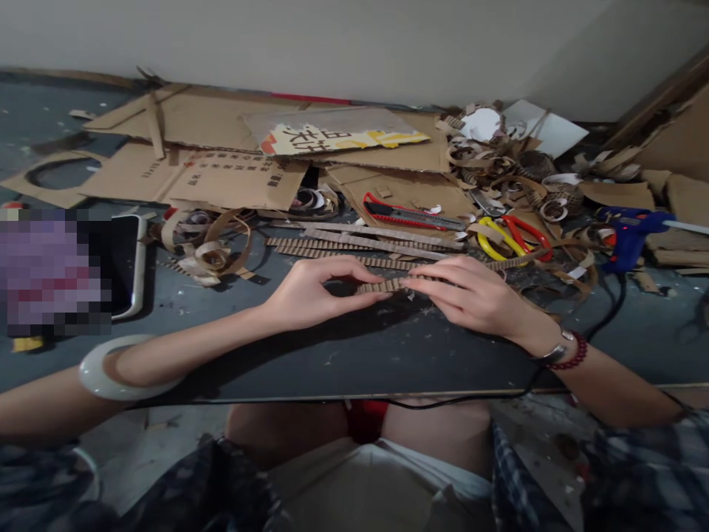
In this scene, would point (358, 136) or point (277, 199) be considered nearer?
point (277, 199)

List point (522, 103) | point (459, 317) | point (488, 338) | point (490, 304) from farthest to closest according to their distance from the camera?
1. point (522, 103)
2. point (488, 338)
3. point (459, 317)
4. point (490, 304)

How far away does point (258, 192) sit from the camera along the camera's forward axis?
1.025 feet

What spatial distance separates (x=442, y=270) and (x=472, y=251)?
0.15 metres

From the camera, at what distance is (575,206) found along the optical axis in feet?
1.05

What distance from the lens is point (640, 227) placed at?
249mm

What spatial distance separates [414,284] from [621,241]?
313 millimetres

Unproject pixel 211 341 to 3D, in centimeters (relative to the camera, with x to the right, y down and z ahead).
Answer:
(-11.1, 7.9, 20.1)

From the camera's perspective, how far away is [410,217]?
306 millimetres

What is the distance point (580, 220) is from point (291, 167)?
45.2 cm

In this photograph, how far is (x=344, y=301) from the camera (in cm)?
20.8

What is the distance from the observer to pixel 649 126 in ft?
1.14

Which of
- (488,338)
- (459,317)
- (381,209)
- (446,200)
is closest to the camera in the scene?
(459,317)

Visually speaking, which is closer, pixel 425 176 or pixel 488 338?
pixel 488 338

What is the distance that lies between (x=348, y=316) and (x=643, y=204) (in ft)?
1.68

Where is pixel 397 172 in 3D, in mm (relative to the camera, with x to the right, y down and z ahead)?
(66, -187, 346)

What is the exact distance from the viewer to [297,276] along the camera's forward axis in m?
0.20

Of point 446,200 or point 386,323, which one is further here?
point 446,200

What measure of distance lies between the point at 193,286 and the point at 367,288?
0.20 metres

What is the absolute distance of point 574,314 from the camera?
0.867ft

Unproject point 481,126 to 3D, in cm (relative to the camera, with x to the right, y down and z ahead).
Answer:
(20.9, -30.3, 35.9)

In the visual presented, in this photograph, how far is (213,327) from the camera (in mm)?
211

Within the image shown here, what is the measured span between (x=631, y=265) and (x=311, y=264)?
1.350 feet
